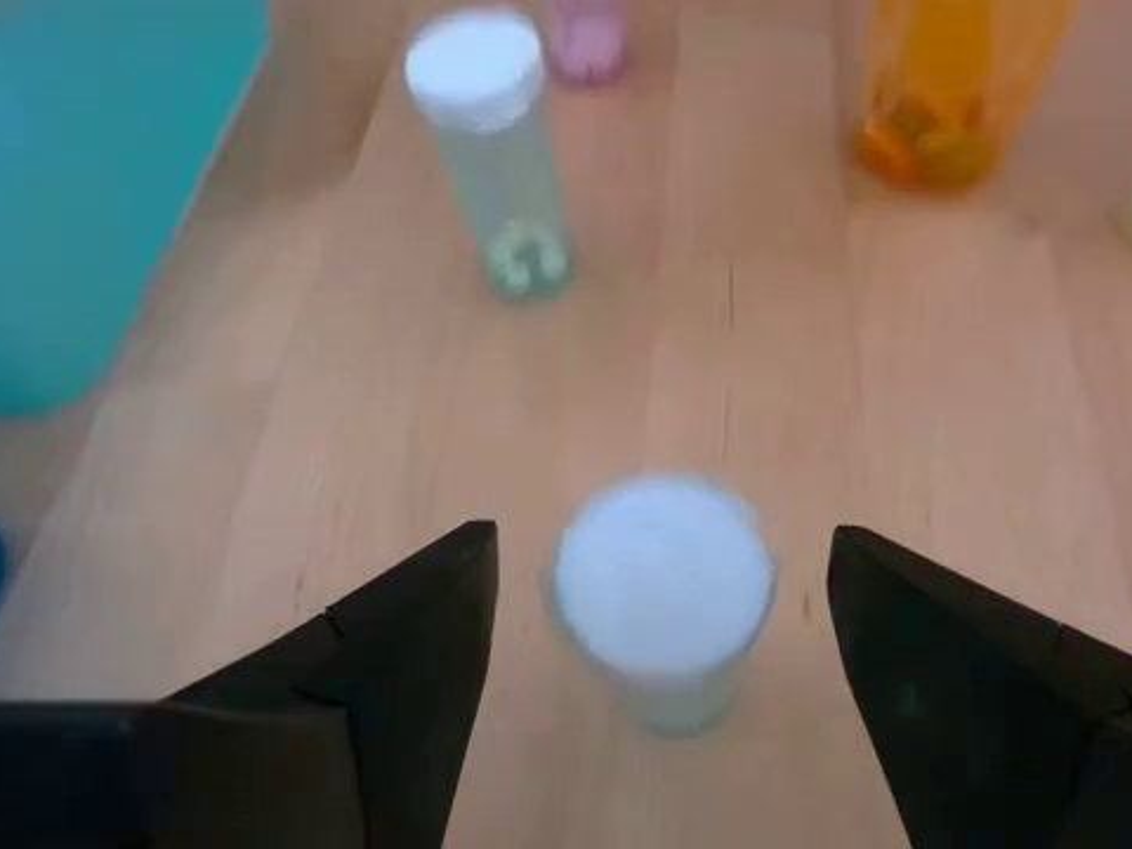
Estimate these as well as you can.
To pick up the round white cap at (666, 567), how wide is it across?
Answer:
1.0 in.
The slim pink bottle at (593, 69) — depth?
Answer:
9.0 in.
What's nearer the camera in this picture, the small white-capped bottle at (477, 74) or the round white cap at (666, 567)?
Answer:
The round white cap.
